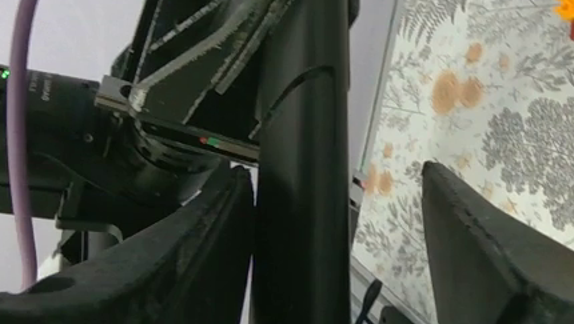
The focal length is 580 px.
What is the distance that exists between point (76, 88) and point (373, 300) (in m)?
0.44

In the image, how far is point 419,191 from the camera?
23.85 inches

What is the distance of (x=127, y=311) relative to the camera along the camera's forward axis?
2.64 inches

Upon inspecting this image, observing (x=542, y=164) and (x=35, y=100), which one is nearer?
(x=35, y=100)

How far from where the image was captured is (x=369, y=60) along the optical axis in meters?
0.76

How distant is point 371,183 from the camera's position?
0.70m

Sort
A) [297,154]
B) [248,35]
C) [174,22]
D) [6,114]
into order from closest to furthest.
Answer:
[297,154]
[248,35]
[174,22]
[6,114]

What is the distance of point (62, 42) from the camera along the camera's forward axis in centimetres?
65.0

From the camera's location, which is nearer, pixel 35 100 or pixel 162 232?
pixel 162 232

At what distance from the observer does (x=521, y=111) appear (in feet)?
1.56

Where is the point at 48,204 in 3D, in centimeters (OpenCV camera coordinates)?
(-11.9, 2.0, 30.6)

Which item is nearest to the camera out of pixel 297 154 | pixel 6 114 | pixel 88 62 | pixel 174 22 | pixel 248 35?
pixel 297 154

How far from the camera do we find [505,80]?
0.50 metres

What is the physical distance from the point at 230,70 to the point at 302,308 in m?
0.09

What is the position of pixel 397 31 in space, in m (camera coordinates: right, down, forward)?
(0.135, -0.159, 0.682)

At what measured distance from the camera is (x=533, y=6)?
1.536 ft

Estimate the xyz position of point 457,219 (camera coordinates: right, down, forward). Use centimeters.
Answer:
(3.1, 1.0, 10.3)

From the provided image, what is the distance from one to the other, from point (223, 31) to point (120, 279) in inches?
4.19

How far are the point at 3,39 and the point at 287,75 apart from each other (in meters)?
0.58

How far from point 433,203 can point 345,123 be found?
27mm

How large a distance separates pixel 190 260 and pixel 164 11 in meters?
0.16

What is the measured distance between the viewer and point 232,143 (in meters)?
0.22
